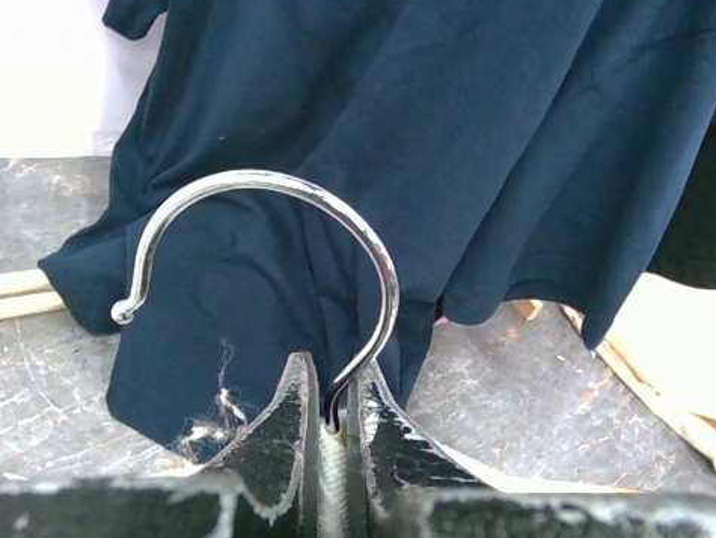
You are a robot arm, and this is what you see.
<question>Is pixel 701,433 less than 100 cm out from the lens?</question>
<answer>yes</answer>
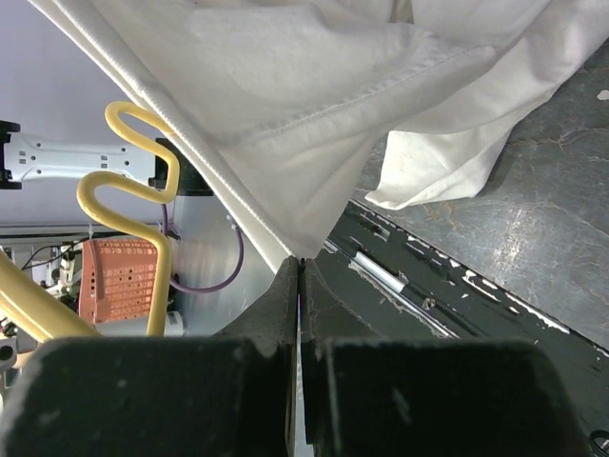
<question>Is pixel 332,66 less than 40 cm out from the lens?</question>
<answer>yes</answer>
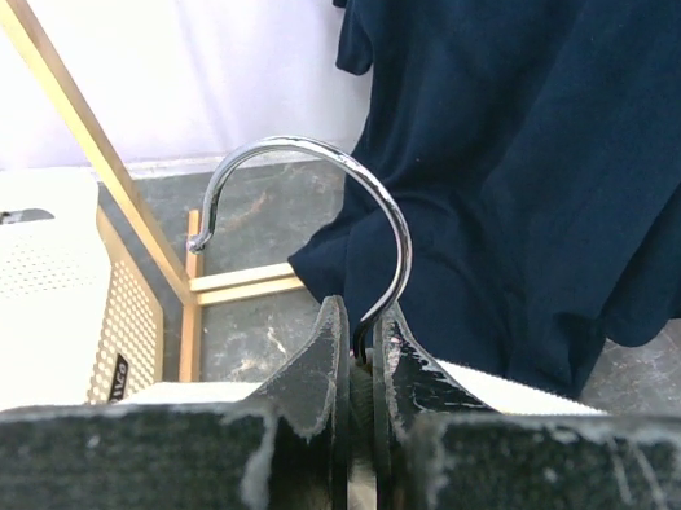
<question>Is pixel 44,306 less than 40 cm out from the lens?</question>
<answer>no</answer>
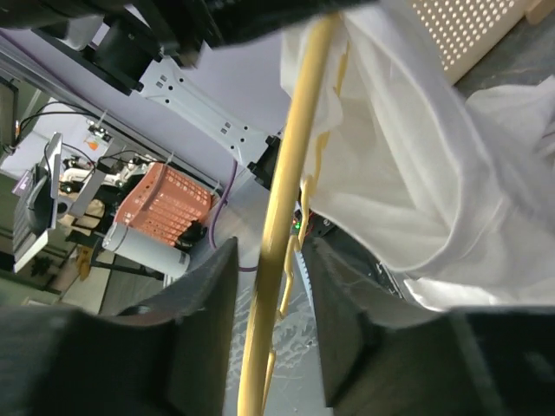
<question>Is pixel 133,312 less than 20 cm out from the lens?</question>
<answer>yes</answer>
